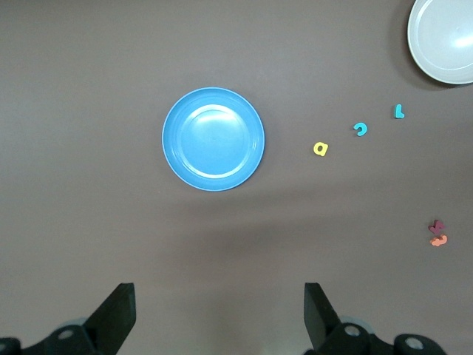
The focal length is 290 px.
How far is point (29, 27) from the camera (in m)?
0.545
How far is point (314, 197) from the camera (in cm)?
58.5
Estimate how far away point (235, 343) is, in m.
0.654
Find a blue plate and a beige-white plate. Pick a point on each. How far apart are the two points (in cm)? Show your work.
Blue plate: at (213, 139), depth ~ 56.5 cm
Beige-white plate: at (444, 37), depth ~ 51.7 cm
Gap across the image ~ 46.1 cm
Depth gap = 56.5 - 51.7 = 4.8 cm
Straight-line distance = sqrt(gap across the image**2 + depth gap**2) = sqrt(46.1**2 + 4.8**2) = 46.3 cm
